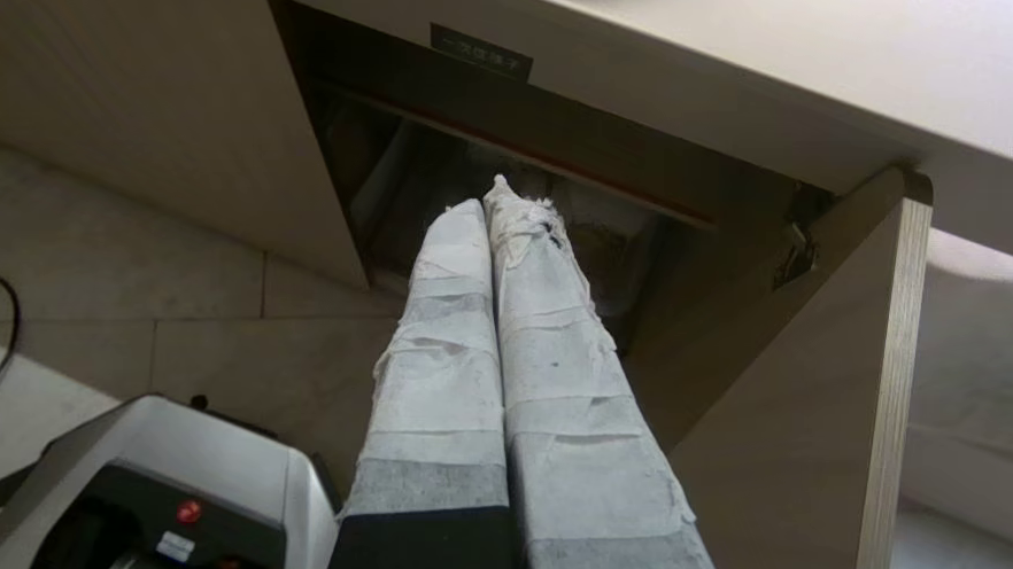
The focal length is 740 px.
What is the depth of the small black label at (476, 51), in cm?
48.0
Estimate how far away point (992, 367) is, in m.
0.72
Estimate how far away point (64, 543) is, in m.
1.00
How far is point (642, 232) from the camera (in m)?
1.02
